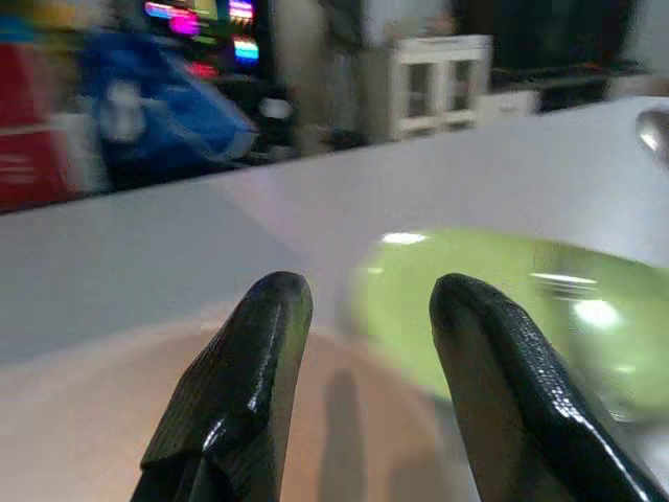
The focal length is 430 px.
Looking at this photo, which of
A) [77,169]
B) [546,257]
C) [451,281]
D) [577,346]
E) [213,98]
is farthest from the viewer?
[213,98]

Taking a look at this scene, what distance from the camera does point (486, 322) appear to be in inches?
2.96

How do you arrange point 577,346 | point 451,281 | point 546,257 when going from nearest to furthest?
point 451,281 → point 577,346 → point 546,257

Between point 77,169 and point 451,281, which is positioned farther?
point 77,169

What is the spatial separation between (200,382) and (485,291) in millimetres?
57

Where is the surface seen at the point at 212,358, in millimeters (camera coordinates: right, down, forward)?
(-20, 17, 67)

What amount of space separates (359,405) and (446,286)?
0.14 m

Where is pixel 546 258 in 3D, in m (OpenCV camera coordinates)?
(0.170, 0.007, 0.342)

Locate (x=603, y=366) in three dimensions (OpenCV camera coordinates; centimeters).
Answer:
(15.1, 6.6, 23.7)

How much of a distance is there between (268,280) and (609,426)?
0.07 meters

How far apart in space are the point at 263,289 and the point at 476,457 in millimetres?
52

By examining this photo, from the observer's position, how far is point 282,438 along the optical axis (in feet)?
0.24

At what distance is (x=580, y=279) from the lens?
1.038 ft

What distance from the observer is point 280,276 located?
0.308ft

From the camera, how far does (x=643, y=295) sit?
0.957 feet

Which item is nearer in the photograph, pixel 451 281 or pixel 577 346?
pixel 451 281

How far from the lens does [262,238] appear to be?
443mm

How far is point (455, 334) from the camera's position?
0.09 meters

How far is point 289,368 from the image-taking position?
0.07 m

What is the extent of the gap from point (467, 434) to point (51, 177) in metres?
0.71

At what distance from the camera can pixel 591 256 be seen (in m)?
0.34
